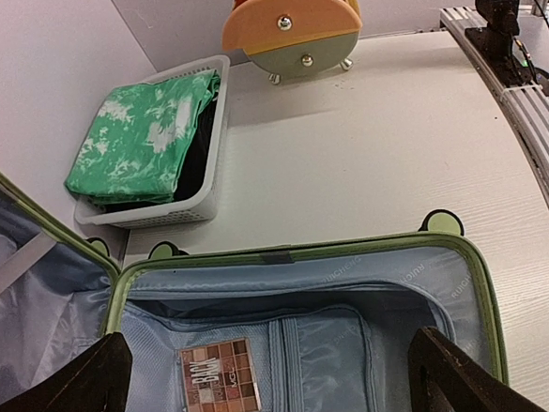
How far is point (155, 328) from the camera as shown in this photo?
0.384 meters

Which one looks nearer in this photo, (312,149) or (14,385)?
(14,385)

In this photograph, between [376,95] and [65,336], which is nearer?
[65,336]

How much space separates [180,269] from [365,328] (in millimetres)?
229

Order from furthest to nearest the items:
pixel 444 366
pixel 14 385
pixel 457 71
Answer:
pixel 457 71 > pixel 14 385 > pixel 444 366

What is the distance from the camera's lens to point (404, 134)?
0.492 meters

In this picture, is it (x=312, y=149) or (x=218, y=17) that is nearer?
(x=312, y=149)

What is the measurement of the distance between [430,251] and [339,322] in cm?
14.4

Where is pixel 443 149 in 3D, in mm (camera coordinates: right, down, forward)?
(270, -87, 457)

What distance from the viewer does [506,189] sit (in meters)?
0.393

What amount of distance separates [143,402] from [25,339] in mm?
176

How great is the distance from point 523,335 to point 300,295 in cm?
29.4

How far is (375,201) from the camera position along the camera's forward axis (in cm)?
44.9

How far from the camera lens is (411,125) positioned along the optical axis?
0.497 metres

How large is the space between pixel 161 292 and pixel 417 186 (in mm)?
377

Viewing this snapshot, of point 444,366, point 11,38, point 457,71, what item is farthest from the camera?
point 457,71

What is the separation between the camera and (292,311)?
0.379m

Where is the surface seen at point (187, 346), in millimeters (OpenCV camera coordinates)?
(-118, 194, 400)

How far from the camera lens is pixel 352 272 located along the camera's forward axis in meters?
0.305

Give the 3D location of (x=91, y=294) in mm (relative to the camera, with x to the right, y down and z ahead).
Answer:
(-255, 126, 386)

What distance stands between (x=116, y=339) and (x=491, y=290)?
0.296 m

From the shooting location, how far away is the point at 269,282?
1.057 ft

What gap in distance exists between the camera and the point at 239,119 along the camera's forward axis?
0.614 m
